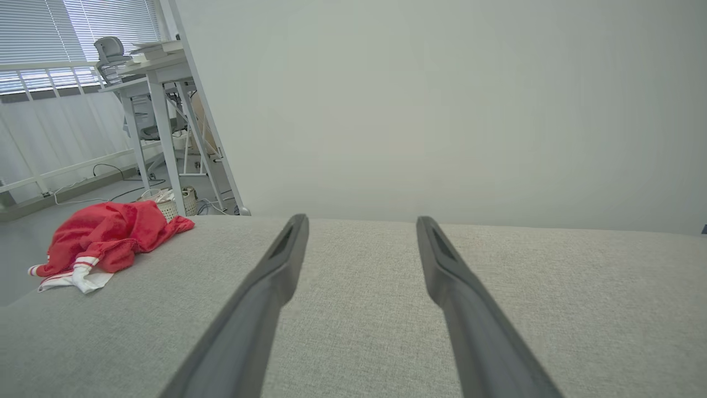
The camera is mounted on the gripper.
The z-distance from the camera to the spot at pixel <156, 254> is 46 cm.
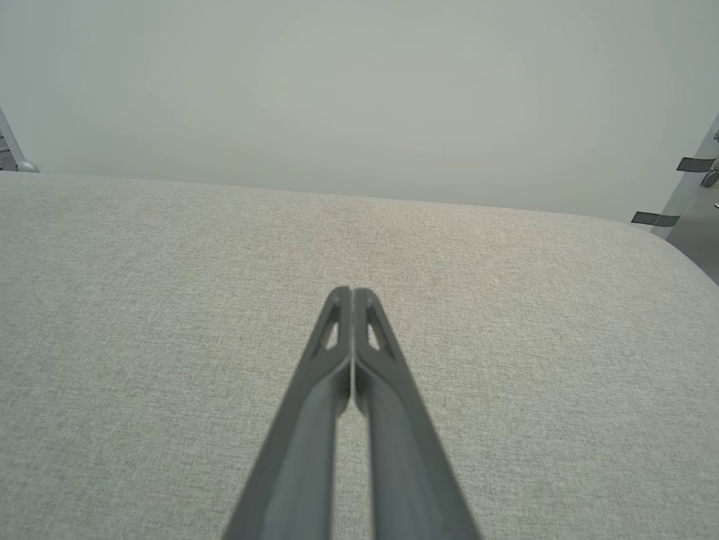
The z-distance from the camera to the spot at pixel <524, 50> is 50 cm.
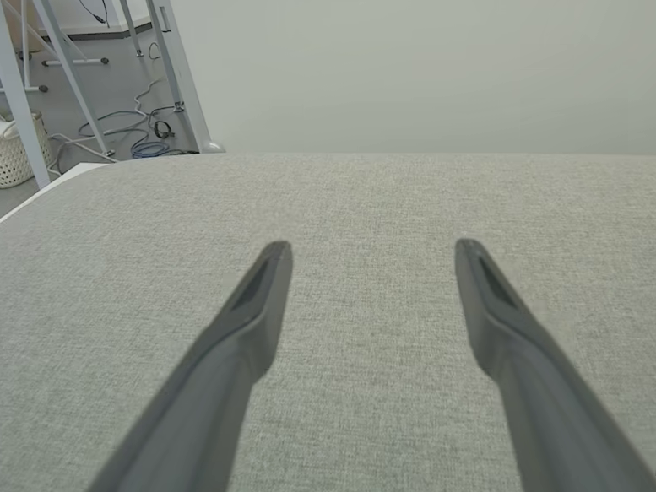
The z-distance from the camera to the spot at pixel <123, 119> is 156 cm.
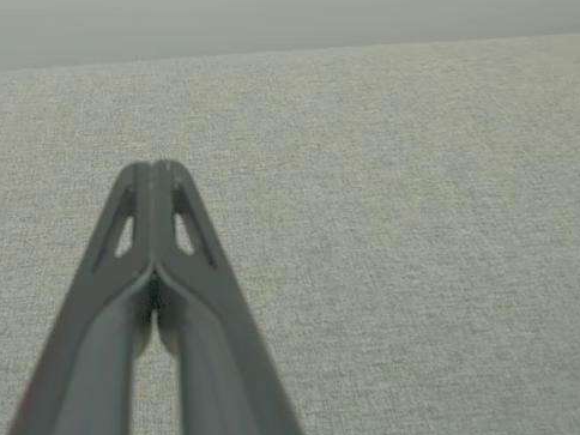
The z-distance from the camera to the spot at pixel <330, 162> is 35 cm.
